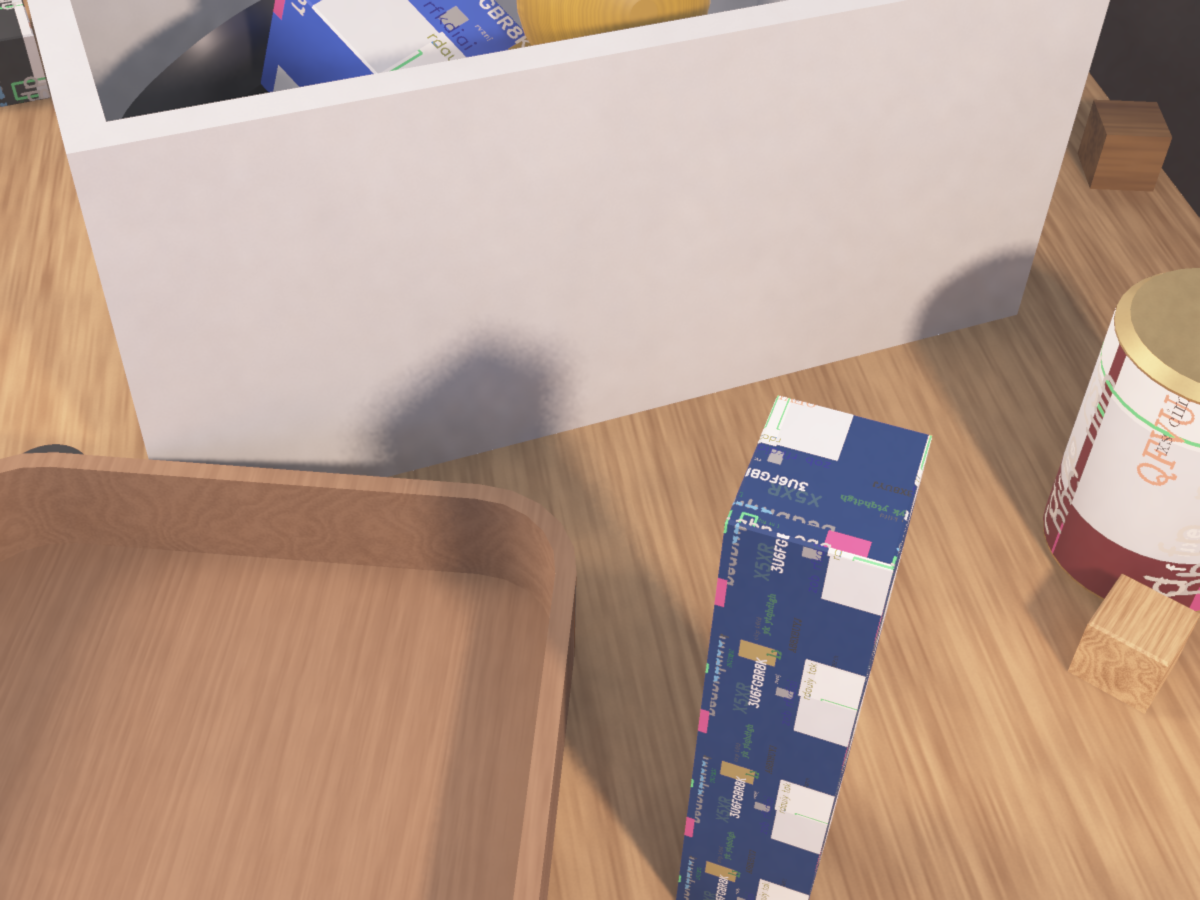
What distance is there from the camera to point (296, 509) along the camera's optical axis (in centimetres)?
52.9

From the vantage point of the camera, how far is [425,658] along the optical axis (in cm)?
51.9

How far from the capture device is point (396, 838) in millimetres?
468

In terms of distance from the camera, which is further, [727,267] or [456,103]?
[727,267]

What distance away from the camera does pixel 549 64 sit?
0.484 meters

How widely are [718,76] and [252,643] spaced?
257mm

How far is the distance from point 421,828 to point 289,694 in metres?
0.071

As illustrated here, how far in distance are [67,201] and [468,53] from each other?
25.0cm

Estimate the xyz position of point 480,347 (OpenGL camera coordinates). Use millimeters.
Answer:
(-45, 39, -556)

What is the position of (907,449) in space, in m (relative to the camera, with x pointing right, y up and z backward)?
(0.073, 0.000, -0.352)

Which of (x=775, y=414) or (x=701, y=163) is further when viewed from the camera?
(x=701, y=163)

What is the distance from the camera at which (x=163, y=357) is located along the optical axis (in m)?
0.504

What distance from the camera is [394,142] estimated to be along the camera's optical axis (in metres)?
0.481

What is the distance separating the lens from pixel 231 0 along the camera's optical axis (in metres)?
0.688

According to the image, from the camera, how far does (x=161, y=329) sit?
1.627ft

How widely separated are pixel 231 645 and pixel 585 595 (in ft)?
0.420

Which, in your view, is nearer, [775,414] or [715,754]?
[775,414]
